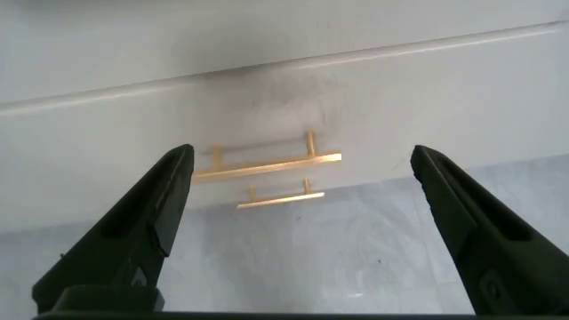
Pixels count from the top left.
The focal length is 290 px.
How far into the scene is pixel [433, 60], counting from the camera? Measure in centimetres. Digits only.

20.4

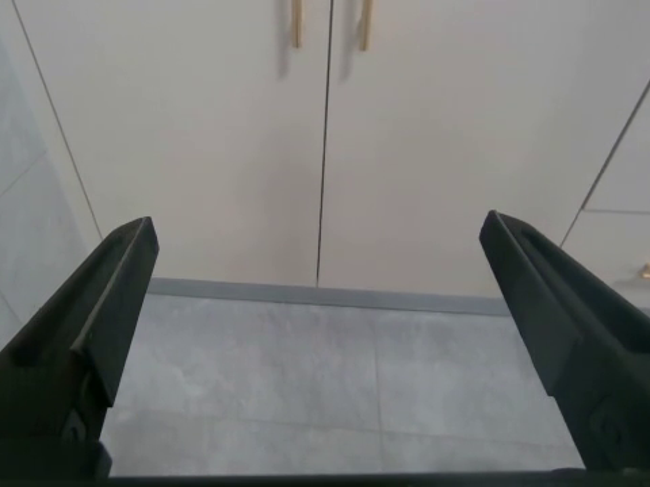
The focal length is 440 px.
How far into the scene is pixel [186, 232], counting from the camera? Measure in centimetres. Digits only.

78.4

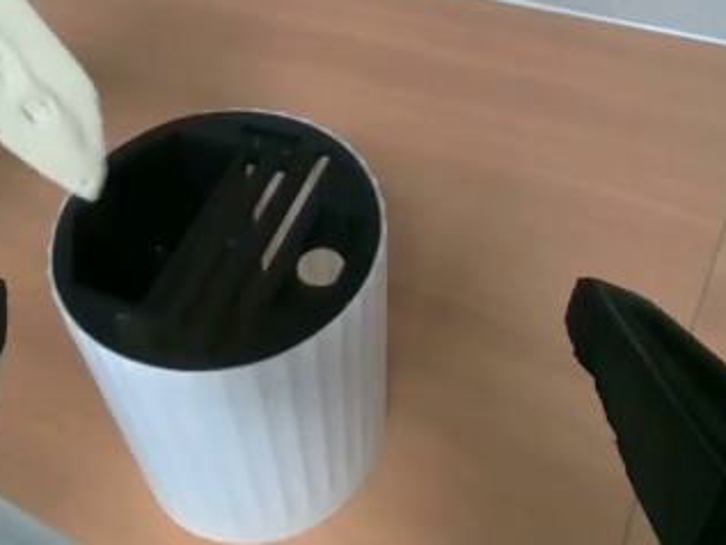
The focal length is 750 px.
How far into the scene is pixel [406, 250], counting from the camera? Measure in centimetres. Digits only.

58.2

